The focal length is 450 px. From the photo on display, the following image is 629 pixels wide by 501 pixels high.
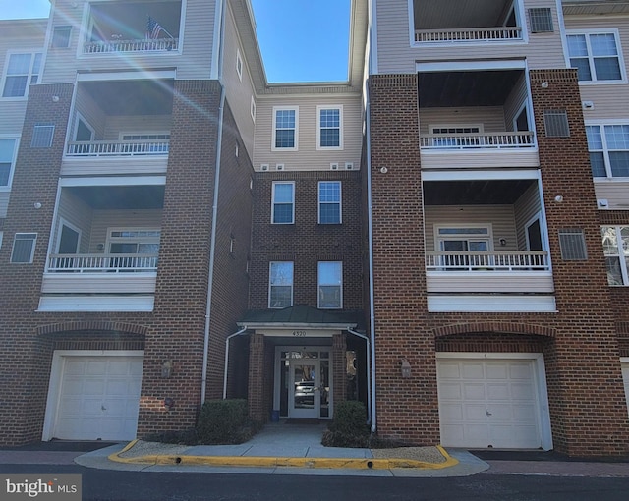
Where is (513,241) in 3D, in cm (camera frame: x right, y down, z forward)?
(628, -29, 1406)

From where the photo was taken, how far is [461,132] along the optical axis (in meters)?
15.0

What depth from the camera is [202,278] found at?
11.6 meters

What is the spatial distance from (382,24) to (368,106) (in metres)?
2.65

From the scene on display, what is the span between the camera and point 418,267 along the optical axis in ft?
38.1

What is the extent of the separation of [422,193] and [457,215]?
3.04 m

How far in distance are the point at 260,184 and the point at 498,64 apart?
9393 mm

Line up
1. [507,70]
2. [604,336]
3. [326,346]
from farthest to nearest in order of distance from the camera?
1. [326,346]
2. [507,70]
3. [604,336]

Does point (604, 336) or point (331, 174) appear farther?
point (331, 174)

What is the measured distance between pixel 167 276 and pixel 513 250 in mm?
10352

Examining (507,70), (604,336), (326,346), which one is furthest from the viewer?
(326,346)

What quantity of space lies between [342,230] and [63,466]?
11.5 m

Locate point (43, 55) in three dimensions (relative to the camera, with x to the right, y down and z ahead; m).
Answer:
(-8.34, -6.01, 13.73)

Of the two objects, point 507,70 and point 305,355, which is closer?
point 507,70

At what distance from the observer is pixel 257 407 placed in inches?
521

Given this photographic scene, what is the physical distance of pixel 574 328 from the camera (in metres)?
11.0

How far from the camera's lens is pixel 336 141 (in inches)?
720

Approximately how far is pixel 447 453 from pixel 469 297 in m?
3.78

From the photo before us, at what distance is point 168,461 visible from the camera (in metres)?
9.16

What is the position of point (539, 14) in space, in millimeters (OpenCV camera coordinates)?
(6702, -7054, 13297)

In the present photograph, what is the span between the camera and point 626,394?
39.9ft

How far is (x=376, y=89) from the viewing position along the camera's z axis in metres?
12.9

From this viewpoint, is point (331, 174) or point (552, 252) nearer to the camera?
point (552, 252)
